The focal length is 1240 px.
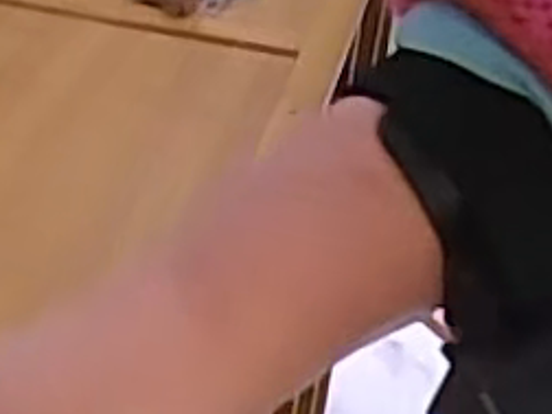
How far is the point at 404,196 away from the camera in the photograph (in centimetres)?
26.2

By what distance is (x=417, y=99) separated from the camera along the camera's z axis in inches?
10.55

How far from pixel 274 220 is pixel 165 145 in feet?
1.05

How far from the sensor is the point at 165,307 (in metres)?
0.26

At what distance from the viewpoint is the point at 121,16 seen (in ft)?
2.21

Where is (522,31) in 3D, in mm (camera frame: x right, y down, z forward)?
(48, -35, 253)

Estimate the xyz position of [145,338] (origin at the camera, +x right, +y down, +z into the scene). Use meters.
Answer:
(-0.027, 0.027, 0.259)

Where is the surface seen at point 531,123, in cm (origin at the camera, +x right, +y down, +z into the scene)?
(5.1, -1.7, 26.1)

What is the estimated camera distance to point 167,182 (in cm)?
55.2

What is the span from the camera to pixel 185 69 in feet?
2.08

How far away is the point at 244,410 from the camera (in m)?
0.26

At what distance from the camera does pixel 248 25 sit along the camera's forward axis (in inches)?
26.82

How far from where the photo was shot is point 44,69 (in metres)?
0.63
